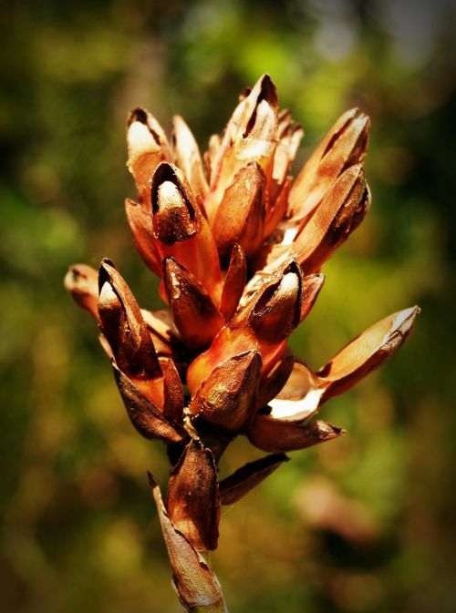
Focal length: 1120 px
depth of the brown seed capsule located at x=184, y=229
The distance between the lens and the brown seed capsule located at x=184, y=229 is 13.4cm.
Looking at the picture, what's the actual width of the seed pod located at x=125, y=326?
Width-wise, the seed pod located at x=125, y=326 comes in at 0.5cm.
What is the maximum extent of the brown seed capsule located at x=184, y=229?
Measured end to end, the brown seed capsule located at x=184, y=229 is approximately 1.8cm.
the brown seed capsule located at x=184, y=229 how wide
The brown seed capsule located at x=184, y=229 measures 0.6cm across.
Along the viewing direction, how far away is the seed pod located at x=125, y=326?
The depth of the seed pod located at x=125, y=326 is 13.3cm.
